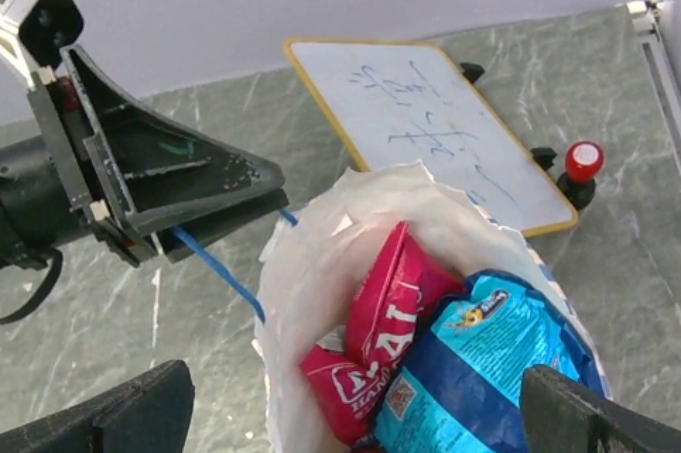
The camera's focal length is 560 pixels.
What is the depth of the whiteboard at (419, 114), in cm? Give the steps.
Actual size ≈ 32.9 cm
Opposite edges: (292, 62), (594, 187)
Size in the image = √((594 − 292)² + (187 − 62)²) = 327 px
Distance from the camera = focal length × actual size ÷ size in the image = 560 × 32.9 ÷ 327 = 56.3 cm
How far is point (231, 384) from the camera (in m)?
0.596
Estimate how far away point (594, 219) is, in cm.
58.8
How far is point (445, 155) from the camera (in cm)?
54.4
